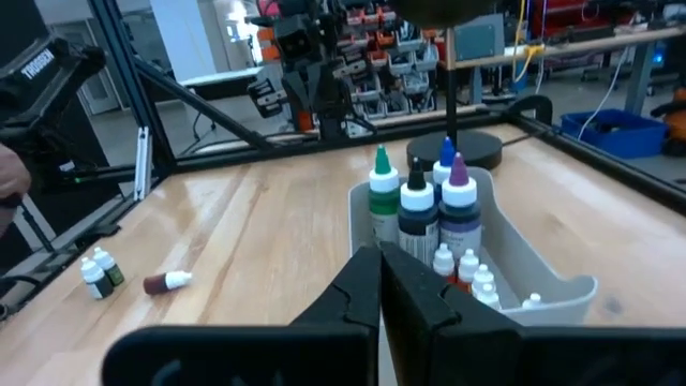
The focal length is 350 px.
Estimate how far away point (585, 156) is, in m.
0.49
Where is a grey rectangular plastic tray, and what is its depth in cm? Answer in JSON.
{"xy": [525, 275], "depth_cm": 26.8}
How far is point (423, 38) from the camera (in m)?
1.97
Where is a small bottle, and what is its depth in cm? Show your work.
Pixel: (103, 258)
Opposite edges: (96, 249), (121, 282)
Size in pixels = sqrt((121 - 96)^2 + (282 - 249)^2) = 41 px
Real size ≈ 4.7 cm
Distance = focal length * real size / size in pixels = 350 * 4.7 / 41 = 40.1 cm
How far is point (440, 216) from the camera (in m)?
0.29
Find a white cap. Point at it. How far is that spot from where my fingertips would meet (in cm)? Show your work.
Where the fingertips would meet: pixel (378, 253), depth ≈ 10.9 cm
White cap: pixel (415, 198), depth ≈ 28.2 cm
Forward = object depth - fingertip depth = 28.2 - 10.9 = 17.3 cm
Right of the fingertips ≈ 4.7 cm
Down from the fingertips ≈ -1.5 cm
Distance = sqrt(forward^2 + right^2 + down^2) = sqrt(17.3^2 + 4.7^2 + (-1.5)^2) = 18.0 cm
